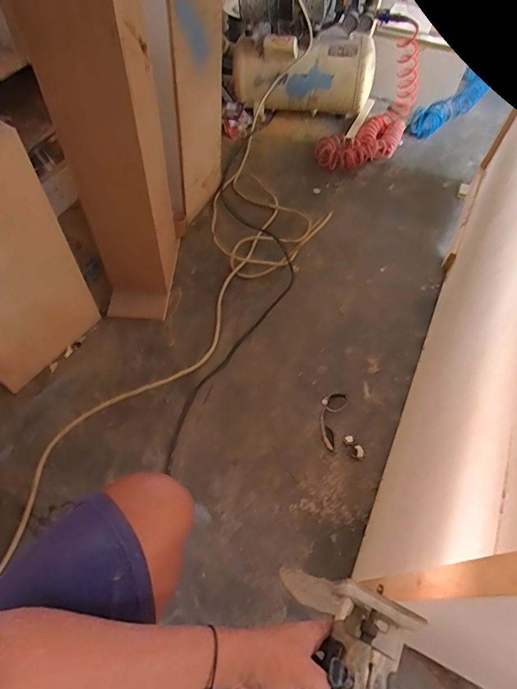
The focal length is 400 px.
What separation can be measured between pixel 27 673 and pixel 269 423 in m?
0.591

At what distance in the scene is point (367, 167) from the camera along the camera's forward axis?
1.434 meters

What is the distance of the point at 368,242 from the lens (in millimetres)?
1230

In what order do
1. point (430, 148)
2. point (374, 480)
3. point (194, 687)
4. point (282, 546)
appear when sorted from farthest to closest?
point (430, 148) > point (374, 480) > point (282, 546) > point (194, 687)

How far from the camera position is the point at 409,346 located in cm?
100.4

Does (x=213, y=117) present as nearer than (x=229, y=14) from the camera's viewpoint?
Yes

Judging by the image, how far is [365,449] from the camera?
0.833 meters

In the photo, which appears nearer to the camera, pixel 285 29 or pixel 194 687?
pixel 194 687

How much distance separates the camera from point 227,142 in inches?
58.39

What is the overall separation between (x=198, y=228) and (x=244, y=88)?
0.735 m

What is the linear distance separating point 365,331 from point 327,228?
0.395 m

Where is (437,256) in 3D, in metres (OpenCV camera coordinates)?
(0.543, -0.268, 1.200)

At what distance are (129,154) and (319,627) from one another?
2.636 feet

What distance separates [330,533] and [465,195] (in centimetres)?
119.0

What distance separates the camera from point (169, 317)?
1006 mm

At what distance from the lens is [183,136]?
100.9 centimetres

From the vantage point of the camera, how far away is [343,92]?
1476 mm

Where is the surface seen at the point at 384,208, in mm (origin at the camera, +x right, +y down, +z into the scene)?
(429, -463, 1342)

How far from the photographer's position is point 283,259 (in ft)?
3.680

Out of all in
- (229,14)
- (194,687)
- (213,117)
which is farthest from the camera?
(229,14)

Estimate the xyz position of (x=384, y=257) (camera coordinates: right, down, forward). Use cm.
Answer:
(37.8, -26.0, 118.9)

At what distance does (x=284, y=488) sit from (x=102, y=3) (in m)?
0.835

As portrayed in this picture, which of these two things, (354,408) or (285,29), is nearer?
(354,408)
